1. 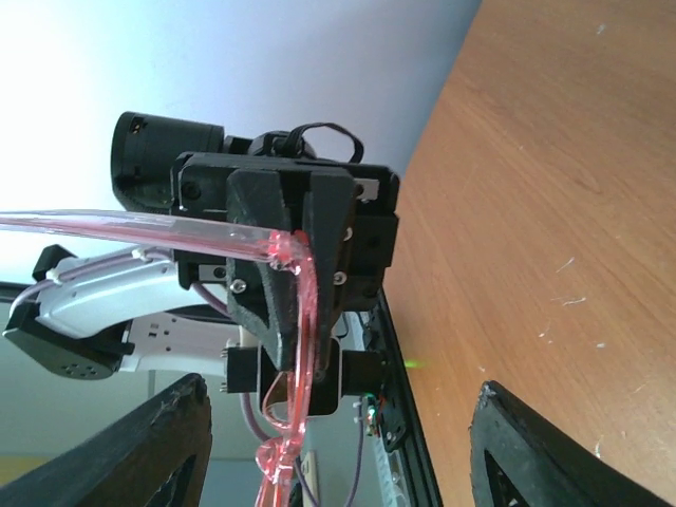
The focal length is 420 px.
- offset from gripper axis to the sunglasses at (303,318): Left: 1.1 cm / up: 0.6 cm
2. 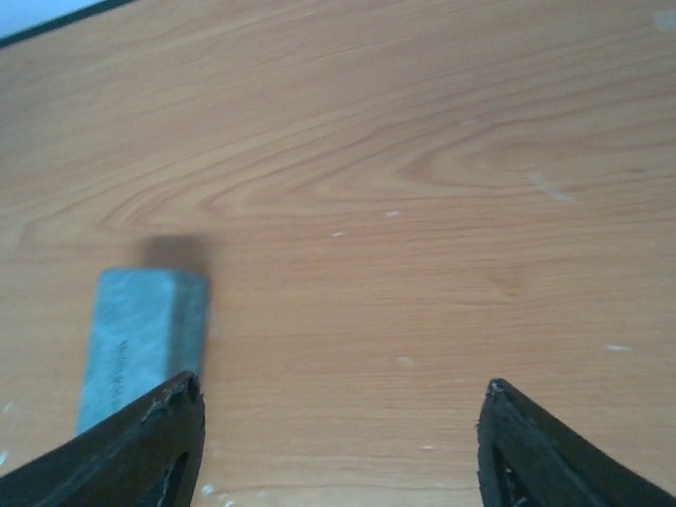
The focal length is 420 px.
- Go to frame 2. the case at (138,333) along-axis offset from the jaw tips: 12.9 cm
